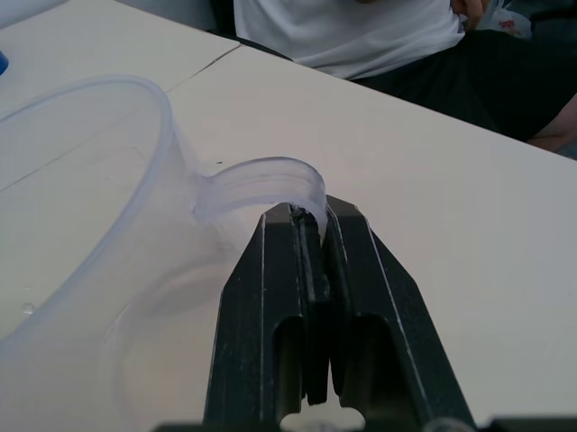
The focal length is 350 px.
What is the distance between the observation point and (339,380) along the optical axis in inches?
2.63

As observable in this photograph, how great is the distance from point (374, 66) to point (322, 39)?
10.8cm

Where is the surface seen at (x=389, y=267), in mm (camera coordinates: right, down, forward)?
(19, 10, 65)

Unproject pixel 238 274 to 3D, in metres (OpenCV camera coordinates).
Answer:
(-0.009, 0.011, 0.065)

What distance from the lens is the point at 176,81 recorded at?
336mm

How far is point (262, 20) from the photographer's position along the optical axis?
2.113ft

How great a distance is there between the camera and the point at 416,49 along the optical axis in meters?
0.66

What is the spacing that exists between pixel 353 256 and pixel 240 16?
0.73 meters

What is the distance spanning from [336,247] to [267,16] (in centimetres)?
67.4

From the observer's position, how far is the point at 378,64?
25.61 inches

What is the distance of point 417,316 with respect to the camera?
6.1 centimetres

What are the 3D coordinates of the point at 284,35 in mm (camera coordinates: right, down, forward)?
(-6, -321, 639)

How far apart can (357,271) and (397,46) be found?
700 millimetres

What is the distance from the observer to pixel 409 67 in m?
0.65

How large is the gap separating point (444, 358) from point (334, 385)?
0.88 inches

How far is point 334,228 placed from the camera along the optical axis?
0.233 feet

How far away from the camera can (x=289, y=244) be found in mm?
67
